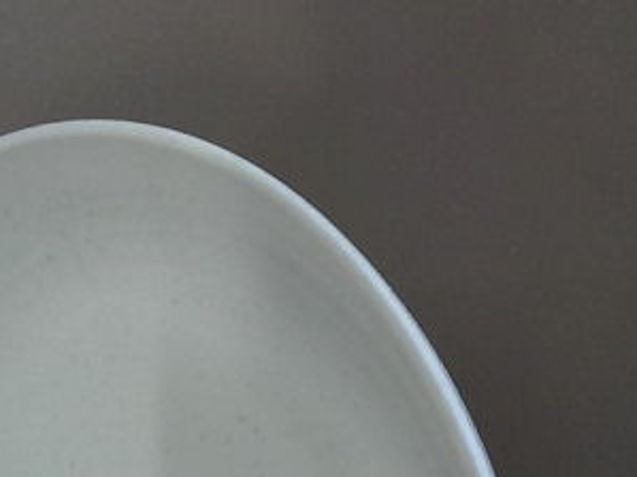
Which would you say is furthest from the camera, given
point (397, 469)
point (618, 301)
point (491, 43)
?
point (491, 43)

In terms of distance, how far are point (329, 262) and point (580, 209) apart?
2.42 inches

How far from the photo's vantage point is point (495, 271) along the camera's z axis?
226 millimetres

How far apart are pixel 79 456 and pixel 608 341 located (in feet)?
0.384

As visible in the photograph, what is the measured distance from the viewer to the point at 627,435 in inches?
8.23

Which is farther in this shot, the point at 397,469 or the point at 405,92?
the point at 405,92

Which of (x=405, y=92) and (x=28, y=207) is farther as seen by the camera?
(x=405, y=92)

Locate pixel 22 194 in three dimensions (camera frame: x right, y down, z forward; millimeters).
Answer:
(-62, -10, 217)

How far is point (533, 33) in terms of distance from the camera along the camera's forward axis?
229 mm

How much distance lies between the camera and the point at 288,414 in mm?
202

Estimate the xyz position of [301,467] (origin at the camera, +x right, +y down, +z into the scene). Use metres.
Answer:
(-0.003, 0.045, 0.201)

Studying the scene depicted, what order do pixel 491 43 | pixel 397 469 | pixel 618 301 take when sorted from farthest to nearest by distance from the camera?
pixel 491 43 > pixel 618 301 > pixel 397 469

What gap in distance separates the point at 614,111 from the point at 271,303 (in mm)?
89

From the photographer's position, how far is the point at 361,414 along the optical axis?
0.639 ft

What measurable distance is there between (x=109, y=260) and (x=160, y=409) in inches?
1.30

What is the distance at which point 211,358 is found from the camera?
8.24 inches

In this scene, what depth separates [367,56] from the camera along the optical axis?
25.0 cm

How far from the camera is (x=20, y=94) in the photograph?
1.002 feet

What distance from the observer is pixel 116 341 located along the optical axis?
0.720 feet

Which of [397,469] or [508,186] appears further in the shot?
[508,186]

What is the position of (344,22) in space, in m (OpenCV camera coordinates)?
(0.006, -0.056, 0.254)

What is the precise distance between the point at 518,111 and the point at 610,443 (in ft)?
0.256

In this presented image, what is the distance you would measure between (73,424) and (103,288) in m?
0.031
